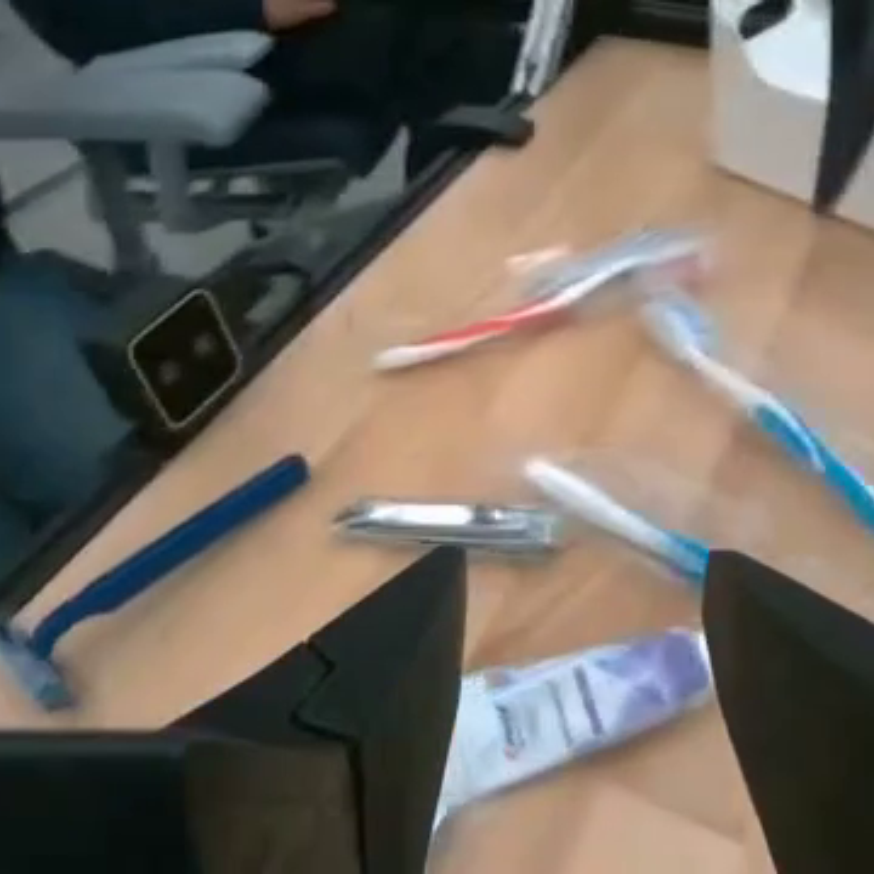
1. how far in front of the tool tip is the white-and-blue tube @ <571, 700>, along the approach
8.8 cm.
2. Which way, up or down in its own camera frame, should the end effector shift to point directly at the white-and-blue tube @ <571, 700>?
Down.
